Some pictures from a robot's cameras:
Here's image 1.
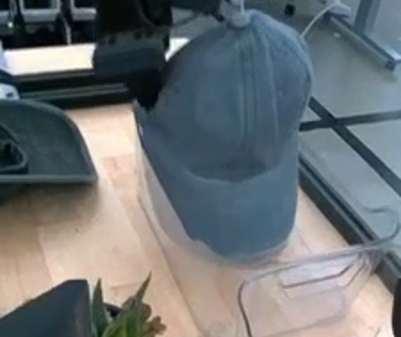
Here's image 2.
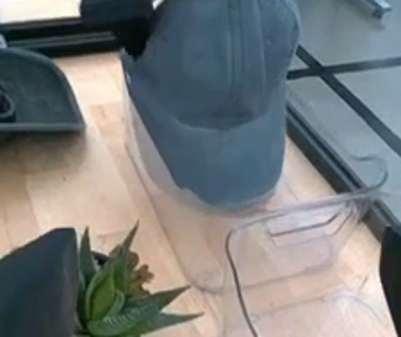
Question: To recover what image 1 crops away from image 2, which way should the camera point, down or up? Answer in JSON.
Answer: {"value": "down"}

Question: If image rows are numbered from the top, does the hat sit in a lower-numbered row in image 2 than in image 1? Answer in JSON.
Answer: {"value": "yes"}

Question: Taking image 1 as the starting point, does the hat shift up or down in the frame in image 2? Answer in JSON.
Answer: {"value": "up"}

